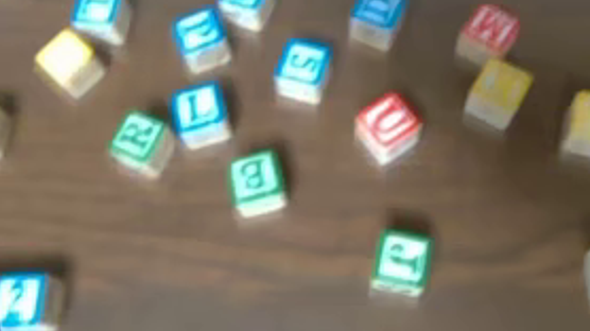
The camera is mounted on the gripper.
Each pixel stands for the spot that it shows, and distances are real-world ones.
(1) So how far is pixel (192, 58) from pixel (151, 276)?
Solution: 0.145 m
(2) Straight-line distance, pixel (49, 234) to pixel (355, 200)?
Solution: 0.201 m
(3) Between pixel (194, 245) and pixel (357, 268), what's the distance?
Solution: 0.105 m
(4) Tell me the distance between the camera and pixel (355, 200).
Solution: 0.453 m
